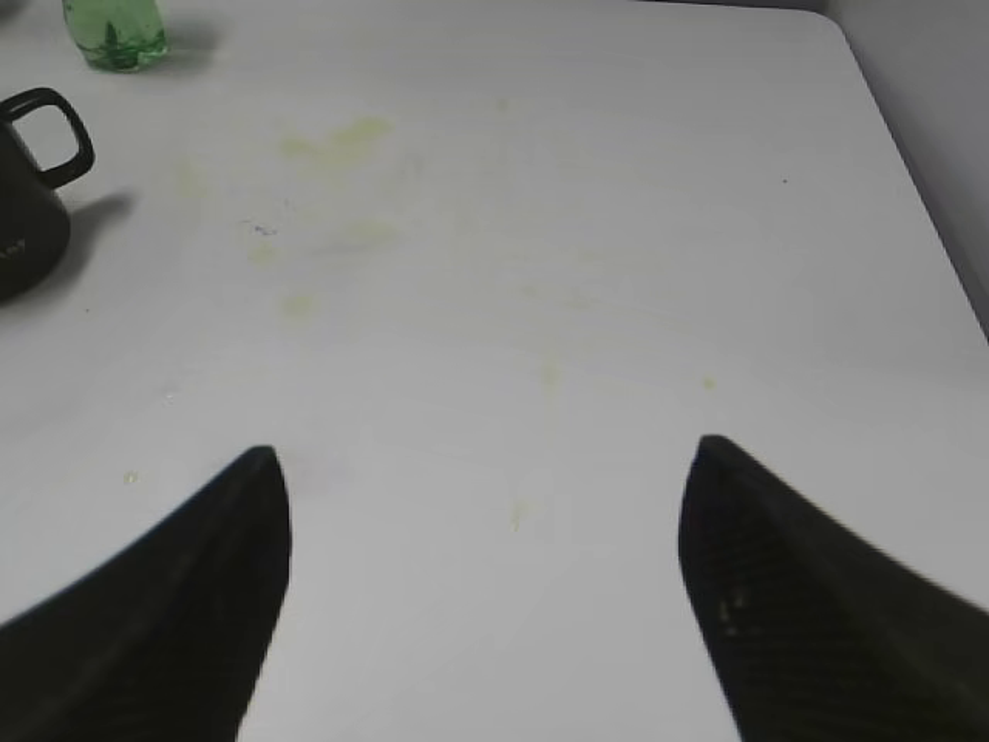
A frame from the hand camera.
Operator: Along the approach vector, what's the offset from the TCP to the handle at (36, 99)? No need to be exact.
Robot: Looking down the gripper's axis, the fingertips are behind the handle at (36, 99) by 309 mm.
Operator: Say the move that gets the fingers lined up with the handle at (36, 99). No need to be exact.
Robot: Depth aside, aligning with the handle at (36, 99) needs a move of 224 mm to the left and 25 mm up.
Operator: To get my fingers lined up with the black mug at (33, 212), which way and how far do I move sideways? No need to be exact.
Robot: The lateral move that lines the hand up with the black mug at (33, 212) is 227 mm to the left.
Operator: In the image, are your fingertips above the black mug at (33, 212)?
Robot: No.
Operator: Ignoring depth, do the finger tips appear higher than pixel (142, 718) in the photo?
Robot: Yes.
